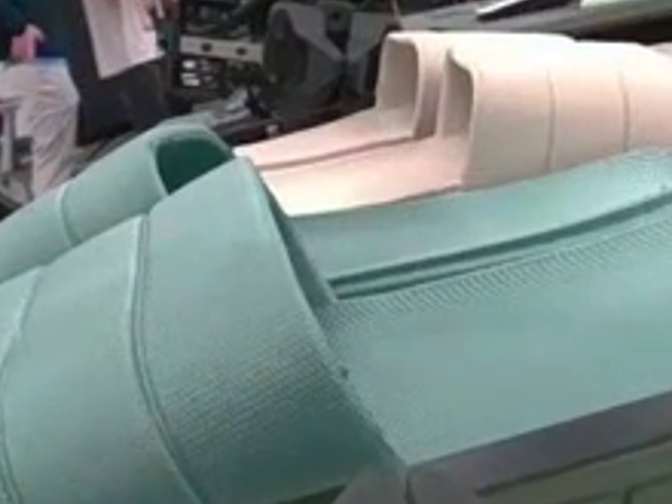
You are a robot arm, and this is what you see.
1. Do you have the teal slides in sight?
Yes
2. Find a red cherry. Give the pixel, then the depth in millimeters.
I don't see a red cherry.
